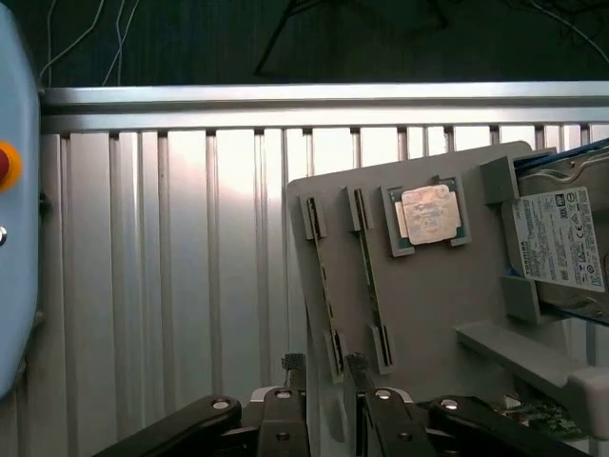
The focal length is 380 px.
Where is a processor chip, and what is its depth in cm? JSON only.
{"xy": [432, 218], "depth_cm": 29.3}
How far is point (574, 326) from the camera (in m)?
0.319
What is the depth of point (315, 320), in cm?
30.4
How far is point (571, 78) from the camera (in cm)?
118.9
